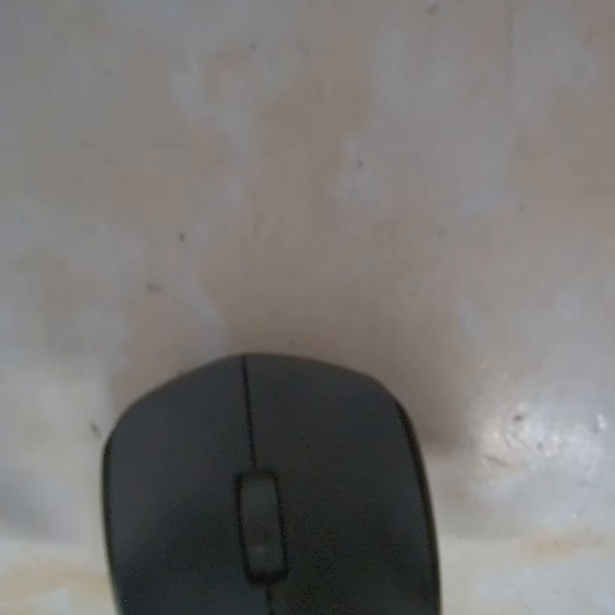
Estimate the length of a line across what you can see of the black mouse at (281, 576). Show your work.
Actual size ≈ 5.5 cm
Edges: (116, 600), (437, 554)
Size in the image = √((437 - 116)² + (600 - 554)²) = 324 px
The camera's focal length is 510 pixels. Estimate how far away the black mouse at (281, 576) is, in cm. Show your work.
Depth = focal length · actual size / size in the image = 510 · 5.5 / 324 = 8.7 cm
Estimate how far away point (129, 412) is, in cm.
8.9
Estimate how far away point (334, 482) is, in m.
0.081
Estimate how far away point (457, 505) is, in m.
0.103
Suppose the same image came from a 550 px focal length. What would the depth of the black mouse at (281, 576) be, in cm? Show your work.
Depth = focal length · actual size / size in the image = 550 · 5.5 / 324 = 9.3 cm
